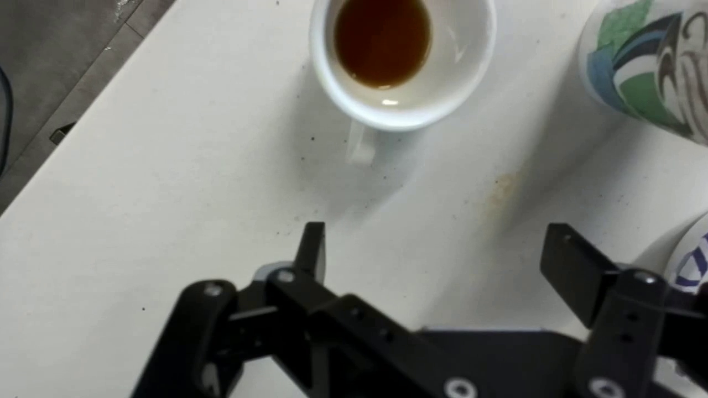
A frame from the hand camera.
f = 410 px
Tell me the distance from the viewpoint to the surface at x=87, y=303. Use a full sentence. In camera coordinates, the surface at x=87, y=303 has a depth of 21 cm.
If you stretched a string from the surface at x=268, y=261 straight to the surface at x=87, y=303, how long would it be? Use a full sentence. In the real scene, the surface at x=268, y=261 and the surface at x=87, y=303 are separated by 9 cm, point to point.
In the actual world, the surface at x=376, y=121 is how far from the surface at x=426, y=201? Use a full sentence. The surface at x=376, y=121 and the surface at x=426, y=201 sit about 8 cm from each other.
